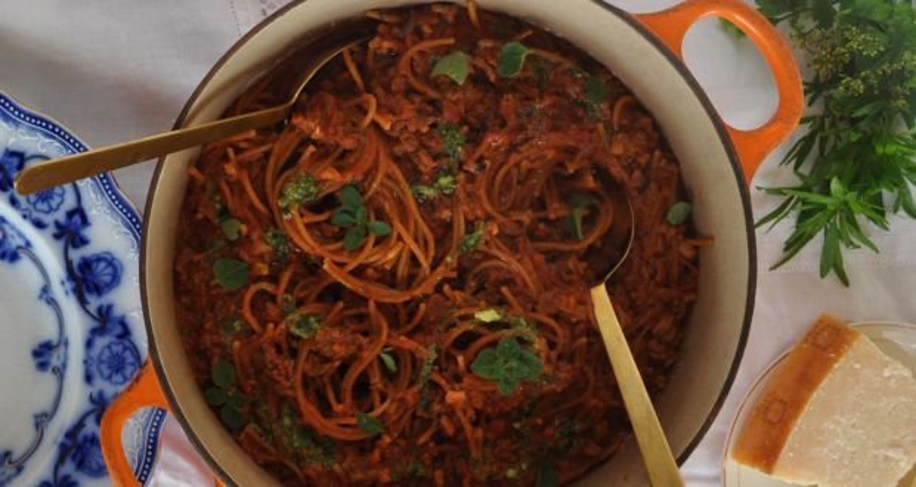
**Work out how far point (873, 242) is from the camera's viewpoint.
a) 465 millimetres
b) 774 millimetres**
b

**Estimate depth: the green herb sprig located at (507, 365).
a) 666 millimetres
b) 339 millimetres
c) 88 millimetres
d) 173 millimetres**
a

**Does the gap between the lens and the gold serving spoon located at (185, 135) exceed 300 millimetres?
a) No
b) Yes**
b

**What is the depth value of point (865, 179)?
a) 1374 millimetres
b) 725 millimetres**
b

